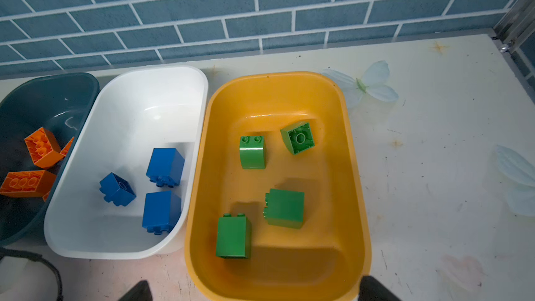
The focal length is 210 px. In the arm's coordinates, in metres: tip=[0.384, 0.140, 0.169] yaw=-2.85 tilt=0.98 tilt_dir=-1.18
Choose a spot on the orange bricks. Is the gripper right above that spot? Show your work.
Orange bricks: at (41, 147)
Going straight down, the gripper lands at: (272, 290)
Offset right in the image ≈ -0.351 m
Offset up in the image ≈ 0.189 m
Image right, in the arm's axes = (cos(yaw), sin(yaw)) = (cos(-2.85), sin(-2.85)) = (-0.958, -0.287)
Image up, in the arm's axes = (-sin(yaw), cos(yaw)) = (0.287, -0.958)
Move = offset right * image right + offset up * image up = -0.351 * (-0.958, -0.287) + 0.189 * (0.287, -0.958) = (0.391, -0.080) m
New position = tip + move = (0.384, 0.140) + (0.391, -0.080) = (0.775, 0.060) m
Length of the move = sqrt(0.391^2 + (-0.080)^2) = 0.399 m
Lined up (within 0.02 m)? 0.399 >= 0.02, so no
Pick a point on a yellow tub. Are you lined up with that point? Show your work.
Yellow tub: at (355, 199)
Going straight down, the gripper lands at: (272, 290)
Offset right in the image ≈ 0.084 m
Offset up in the image ≈ 0.069 m
Image right, in the arm's axes = (cos(yaw), sin(yaw)) = (cos(-2.85), sin(-2.85)) = (-0.958, -0.287)
Image up, in the arm's axes = (-sin(yaw), cos(yaw)) = (0.287, -0.958)
Move = offset right * image right + offset up * image up = 0.084 * (-0.958, -0.287) + 0.069 * (0.287, -0.958) = (-0.061, -0.090) m
New position = tip + move = (0.384, 0.140) + (-0.061, -0.090) = (0.323, 0.050) m
Length of the move = sqrt((-0.061)^2 + (-0.090)^2) = 0.109 m
Lined up (within 0.02 m)? 0.109 >= 0.02, so no
